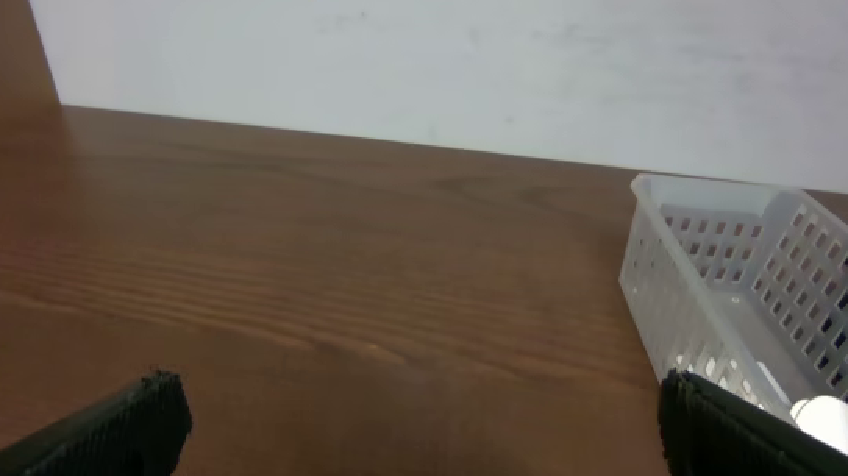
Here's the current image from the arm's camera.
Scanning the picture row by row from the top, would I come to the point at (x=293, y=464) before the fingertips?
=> no
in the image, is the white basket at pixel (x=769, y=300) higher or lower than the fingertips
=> higher
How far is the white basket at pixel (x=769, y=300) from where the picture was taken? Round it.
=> 38 cm
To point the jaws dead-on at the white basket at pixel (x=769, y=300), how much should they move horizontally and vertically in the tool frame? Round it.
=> right: 27 cm and down: 15 cm
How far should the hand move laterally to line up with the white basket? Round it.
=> right: 27 cm
